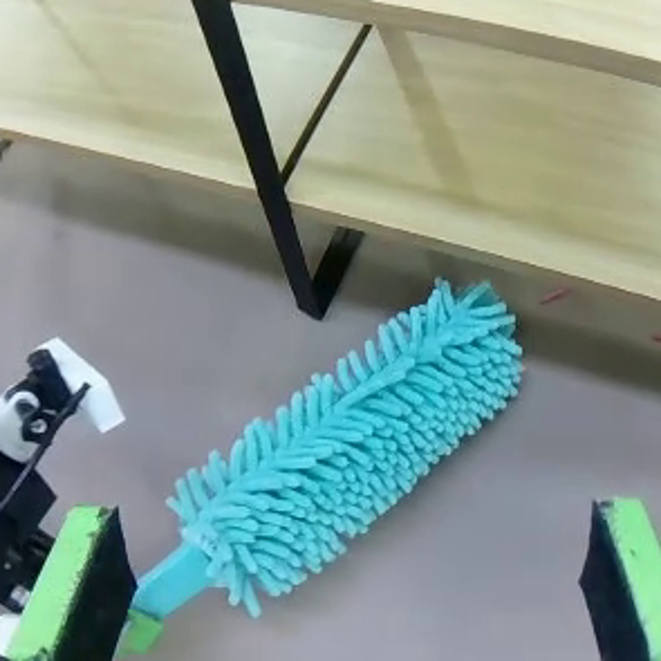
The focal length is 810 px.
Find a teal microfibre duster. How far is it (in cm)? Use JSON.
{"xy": [270, 511], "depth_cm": 46.9}
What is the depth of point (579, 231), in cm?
48.3
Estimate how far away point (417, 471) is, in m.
0.54
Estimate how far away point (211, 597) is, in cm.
56.4
